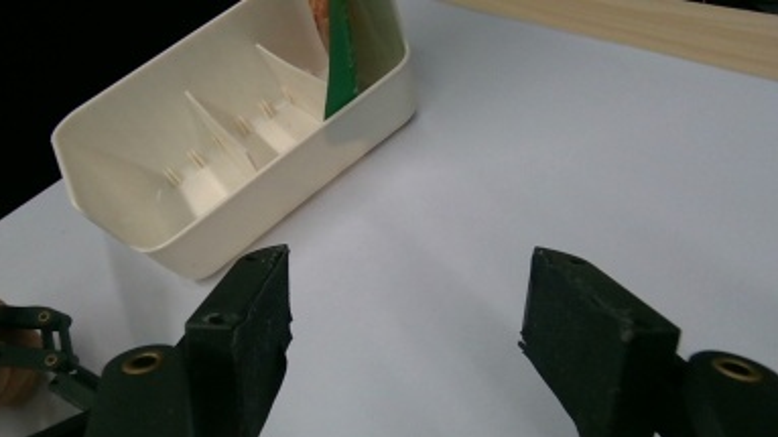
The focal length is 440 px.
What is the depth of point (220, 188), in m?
0.361
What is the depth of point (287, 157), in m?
0.276
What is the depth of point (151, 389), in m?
0.062
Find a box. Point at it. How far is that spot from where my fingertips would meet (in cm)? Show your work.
Where the fingertips would meet: at (399, 269), depth ≈ 11.2 cm
Box: at (309, 171), depth ≈ 29.7 cm
Forward = object depth − fingertip depth = 29.7 − 11.2 = 18.5 cm
Right of the fingertips ≈ -4.6 cm
Down from the fingertips ≈ -5.5 cm
Distance = √(forward² + right² + down²) = √(18.5² + (-4.6)² + (-5.5)²) = 19.8 cm
